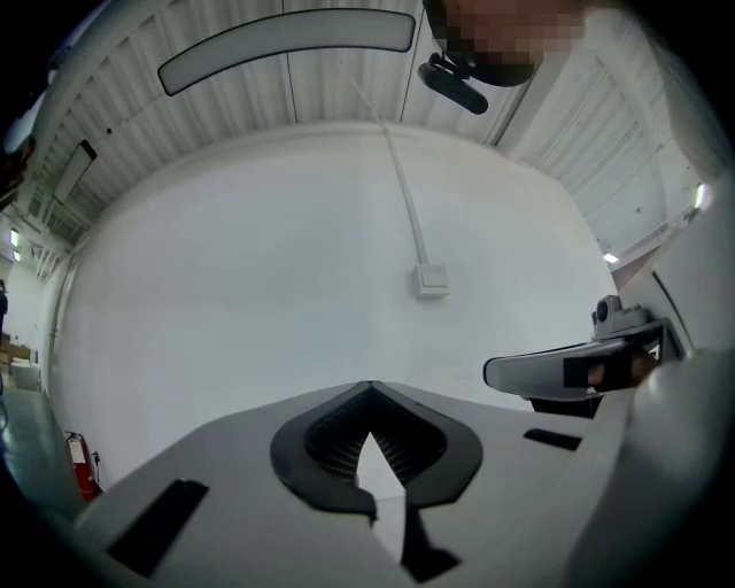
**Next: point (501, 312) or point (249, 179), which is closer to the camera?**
point (501, 312)

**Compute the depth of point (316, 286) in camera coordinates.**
45.4 cm

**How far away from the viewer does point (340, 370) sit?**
39.3 cm

